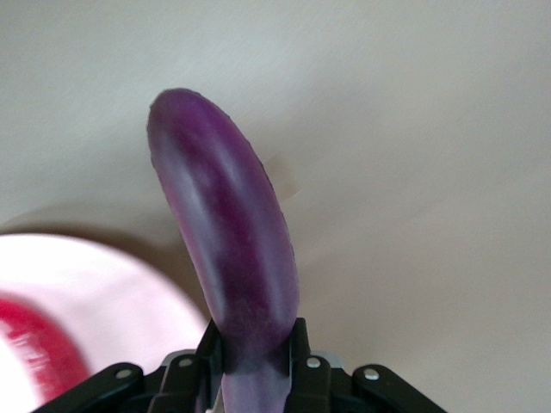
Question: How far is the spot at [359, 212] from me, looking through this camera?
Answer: Roughly 0.234 m from the viewpoint.

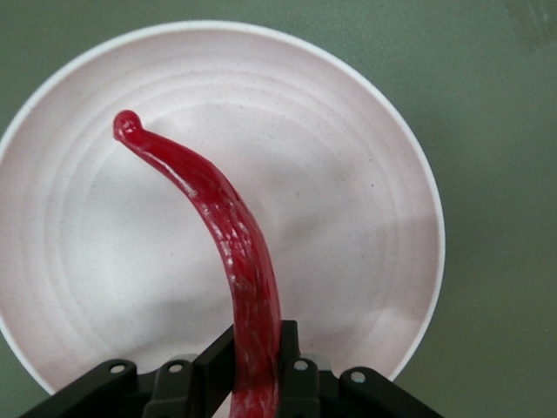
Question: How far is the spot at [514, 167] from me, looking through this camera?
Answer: Roughly 0.166 m from the viewpoint.

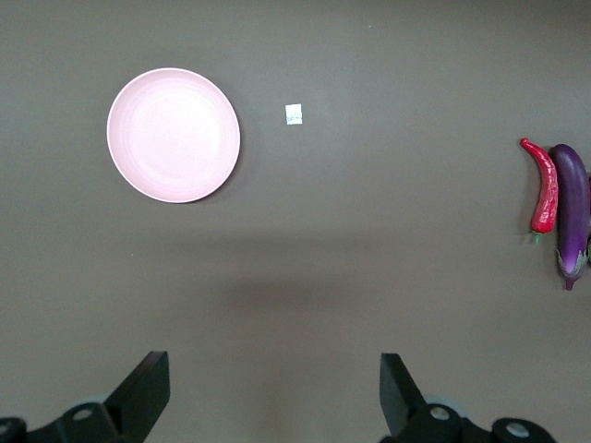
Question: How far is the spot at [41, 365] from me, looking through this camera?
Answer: Roughly 0.610 m from the viewpoint.

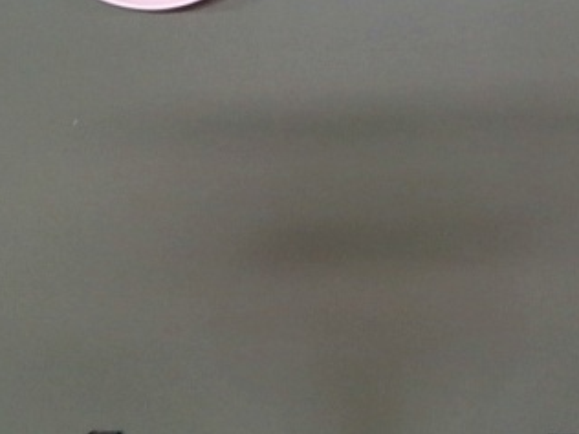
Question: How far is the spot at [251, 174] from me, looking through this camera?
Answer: Roughly 0.592 m from the viewpoint.

